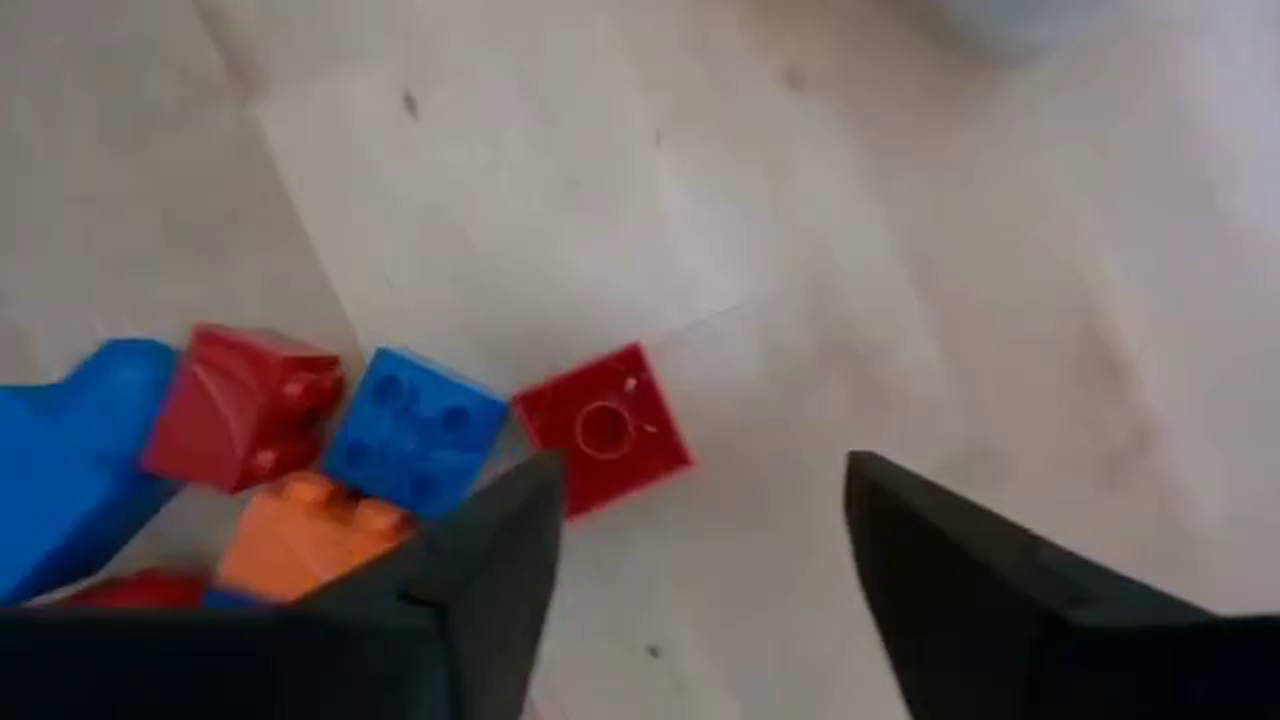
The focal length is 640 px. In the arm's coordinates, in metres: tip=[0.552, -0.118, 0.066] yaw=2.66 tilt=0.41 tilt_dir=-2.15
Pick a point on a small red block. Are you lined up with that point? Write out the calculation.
Small red block: at (607, 429)
Spot straight below the gripper: (681, 449)
Gap right in the image ≈ -0.017 m
Gap up in the image ≈ 0.005 m
Image right, in the arm's axes = (cos(yaw), sin(yaw)) = (cos(2.66), sin(2.66)) = (-0.886, 0.463)
Image up, in the arm's axes = (-sin(yaw), cos(yaw)) = (-0.463, -0.886)
Move = gap right × image right + gap up × image up = -0.017 × (-0.886, 0.463) + 0.005 × (-0.463, -0.886) = (0.013, -0.012) m
Goal = tip + move = (0.552, -0.118) + (0.013, -0.012) = (0.565, -0.130) m
Distance to move = √(0.013² + (-0.012)²) = 0.018 m
Lined up (within 0.02 m)? 0.018 < 0.02, so yes
